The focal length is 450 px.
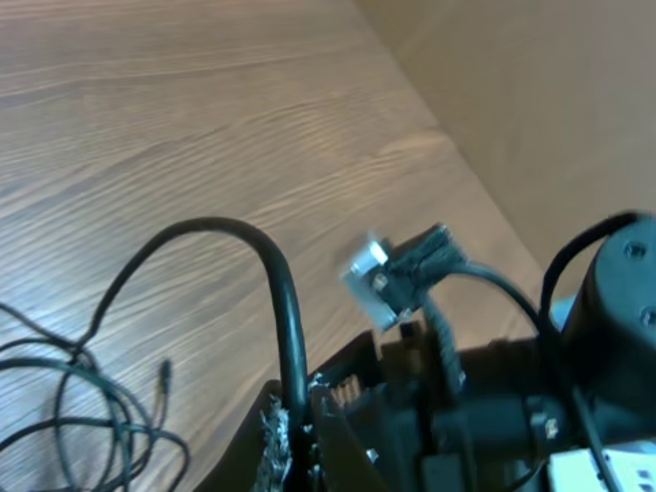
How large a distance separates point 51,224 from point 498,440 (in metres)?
0.410

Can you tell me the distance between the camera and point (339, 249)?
61.7 cm

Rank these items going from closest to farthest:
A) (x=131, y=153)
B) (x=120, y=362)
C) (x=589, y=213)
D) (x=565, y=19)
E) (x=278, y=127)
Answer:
(x=120, y=362)
(x=131, y=153)
(x=278, y=127)
(x=565, y=19)
(x=589, y=213)

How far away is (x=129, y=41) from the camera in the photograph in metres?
0.550

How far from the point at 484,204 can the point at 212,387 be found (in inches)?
26.51

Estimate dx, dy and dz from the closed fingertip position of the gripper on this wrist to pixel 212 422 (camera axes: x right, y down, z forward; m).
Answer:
(-0.105, 0.137, 0.326)

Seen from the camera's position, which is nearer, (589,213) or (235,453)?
(235,453)

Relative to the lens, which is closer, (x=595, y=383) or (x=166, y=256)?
(x=595, y=383)

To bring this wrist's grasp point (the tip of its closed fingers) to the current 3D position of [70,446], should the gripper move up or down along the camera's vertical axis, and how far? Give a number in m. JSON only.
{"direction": "down", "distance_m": 0.129}

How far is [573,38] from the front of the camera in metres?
0.756

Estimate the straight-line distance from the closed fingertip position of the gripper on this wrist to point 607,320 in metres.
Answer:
0.122

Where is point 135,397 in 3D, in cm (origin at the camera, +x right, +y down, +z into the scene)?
(-17.4, 13.6, 39.0)

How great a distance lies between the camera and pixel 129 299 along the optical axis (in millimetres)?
421

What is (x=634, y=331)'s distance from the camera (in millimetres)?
152

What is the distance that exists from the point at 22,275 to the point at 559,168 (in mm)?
859

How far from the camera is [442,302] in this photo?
69.9 cm

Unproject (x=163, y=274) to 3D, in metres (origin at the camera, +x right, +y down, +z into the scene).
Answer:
(-0.171, 0.029, 0.452)

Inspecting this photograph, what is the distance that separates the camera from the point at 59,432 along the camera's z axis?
345 millimetres

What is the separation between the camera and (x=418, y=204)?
2.532 feet

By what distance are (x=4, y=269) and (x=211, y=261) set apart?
0.194 metres

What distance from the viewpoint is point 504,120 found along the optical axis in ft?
2.847

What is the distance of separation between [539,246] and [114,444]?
2.766 ft

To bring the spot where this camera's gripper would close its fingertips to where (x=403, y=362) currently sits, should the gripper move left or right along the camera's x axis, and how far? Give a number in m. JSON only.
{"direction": "right", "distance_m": 0.042}

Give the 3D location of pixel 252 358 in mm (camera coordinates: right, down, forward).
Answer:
(-82, 121, 473)

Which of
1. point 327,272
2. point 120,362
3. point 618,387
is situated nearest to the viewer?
point 618,387

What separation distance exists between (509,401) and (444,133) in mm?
807

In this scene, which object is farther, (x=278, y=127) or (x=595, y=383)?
(x=278, y=127)
